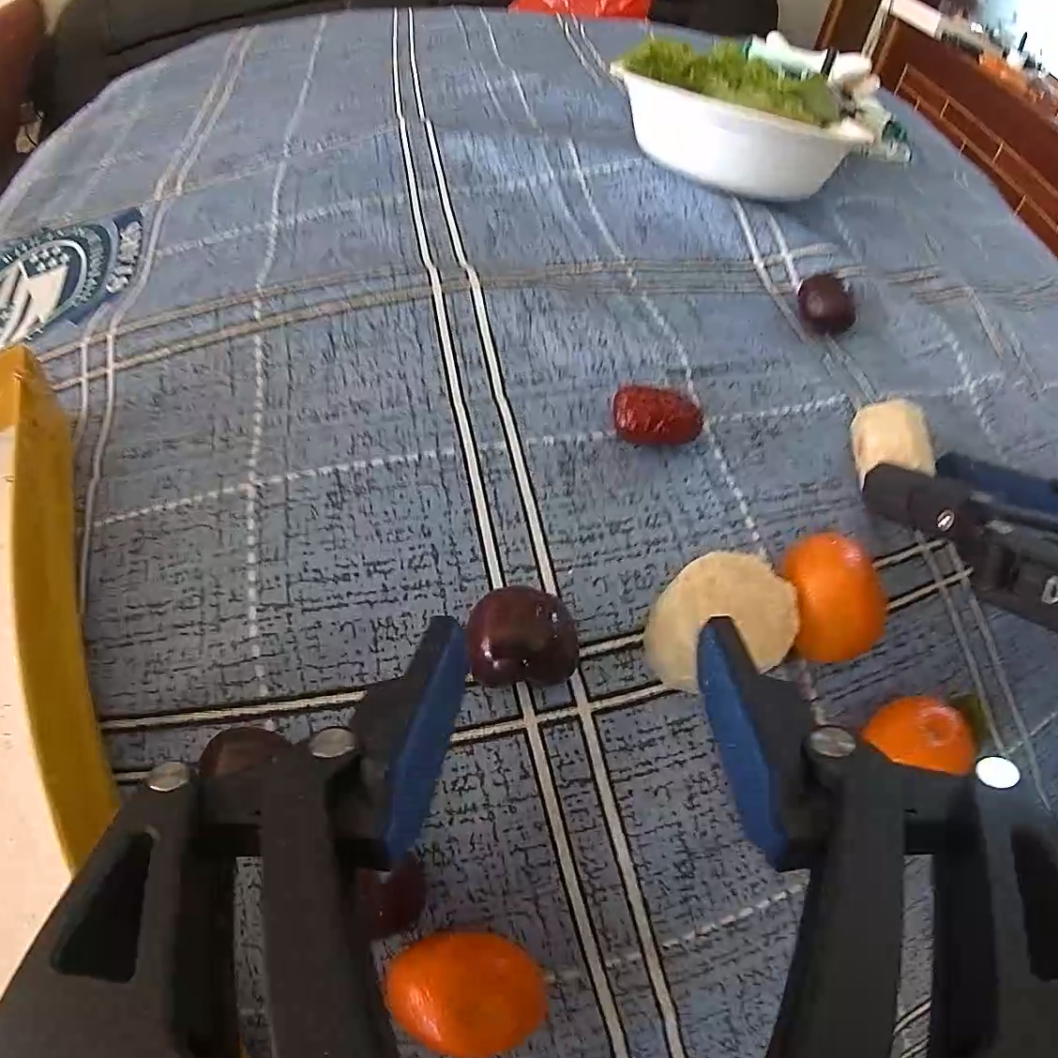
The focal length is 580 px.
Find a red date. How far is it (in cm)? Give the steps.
Location: (644, 413)
Edge pixels: (613, 412), (702, 420)
Apparent size = √((702 − 613)² + (420 − 412)²) = 89 px
Actual size ≈ 3.0 cm
Distance from the camera = focal length × actual size / apparent size = 580 × 3.0 / 89 = 19.6 cm
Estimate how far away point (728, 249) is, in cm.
26.0
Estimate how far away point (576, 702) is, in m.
0.146
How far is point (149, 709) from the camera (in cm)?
11.9
